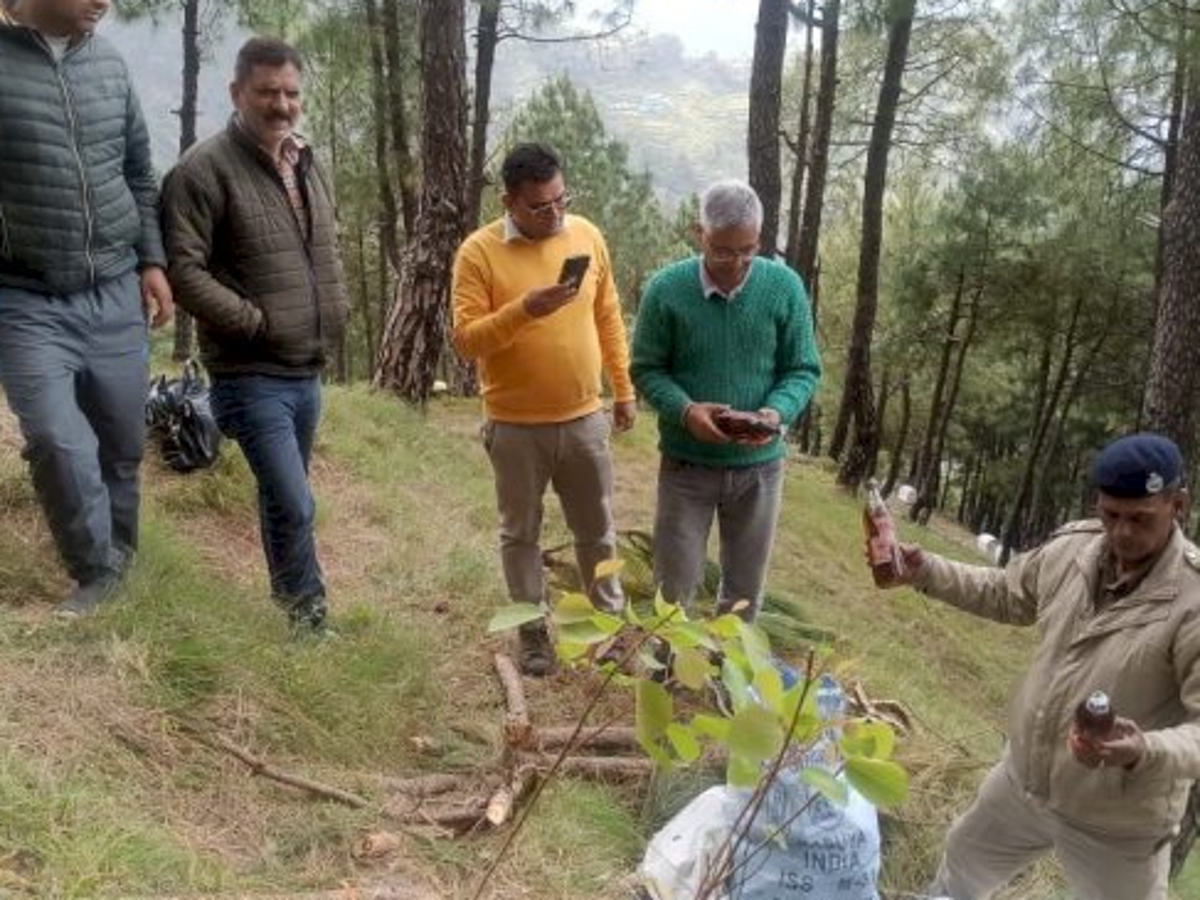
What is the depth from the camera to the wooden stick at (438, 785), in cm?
320.5
